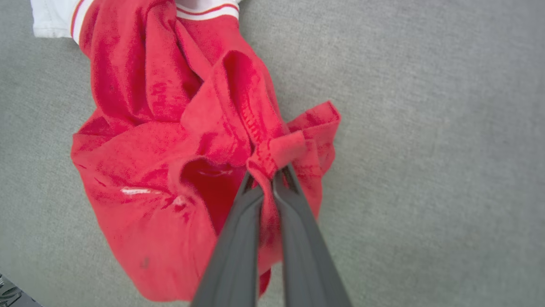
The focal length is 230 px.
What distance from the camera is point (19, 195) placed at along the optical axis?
199 millimetres

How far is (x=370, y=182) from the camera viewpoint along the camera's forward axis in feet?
0.536

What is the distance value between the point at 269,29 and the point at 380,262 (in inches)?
7.74

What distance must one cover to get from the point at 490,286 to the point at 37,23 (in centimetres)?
40.6

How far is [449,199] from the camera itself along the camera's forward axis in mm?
158

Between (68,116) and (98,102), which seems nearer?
(98,102)

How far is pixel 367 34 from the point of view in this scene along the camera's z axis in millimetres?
185

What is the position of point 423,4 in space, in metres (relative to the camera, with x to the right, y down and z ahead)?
(0.128, -0.126, 0.189)

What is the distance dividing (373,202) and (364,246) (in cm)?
3.0

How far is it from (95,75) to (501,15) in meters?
0.328

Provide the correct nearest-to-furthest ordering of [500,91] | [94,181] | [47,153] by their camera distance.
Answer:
[94,181] < [500,91] < [47,153]

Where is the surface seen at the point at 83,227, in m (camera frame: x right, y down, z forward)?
(-0.159, 0.062, 0.187)

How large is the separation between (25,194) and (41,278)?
0.077 meters

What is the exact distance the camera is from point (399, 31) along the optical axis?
0.184 m

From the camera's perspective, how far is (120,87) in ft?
0.535

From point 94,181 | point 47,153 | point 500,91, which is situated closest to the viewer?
point 94,181

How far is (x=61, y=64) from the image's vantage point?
0.207 metres

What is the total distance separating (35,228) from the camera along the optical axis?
7.64 inches

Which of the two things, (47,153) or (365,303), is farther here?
(47,153)

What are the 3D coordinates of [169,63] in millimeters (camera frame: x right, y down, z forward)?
(-68, -59, 148)

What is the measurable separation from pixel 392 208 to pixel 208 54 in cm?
17.0

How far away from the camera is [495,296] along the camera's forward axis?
14.7cm
